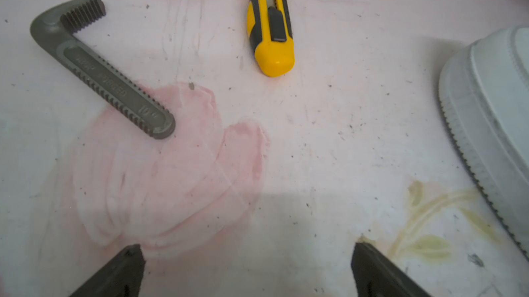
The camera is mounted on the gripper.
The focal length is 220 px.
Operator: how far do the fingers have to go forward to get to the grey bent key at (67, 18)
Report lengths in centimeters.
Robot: 10.8
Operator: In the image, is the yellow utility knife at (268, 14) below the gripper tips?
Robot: no
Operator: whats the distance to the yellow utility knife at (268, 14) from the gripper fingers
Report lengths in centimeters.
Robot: 16.0
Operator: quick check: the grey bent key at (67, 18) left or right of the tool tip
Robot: left
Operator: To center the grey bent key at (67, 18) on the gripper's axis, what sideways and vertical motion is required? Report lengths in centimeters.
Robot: 12.5 to the left / 8.4 up
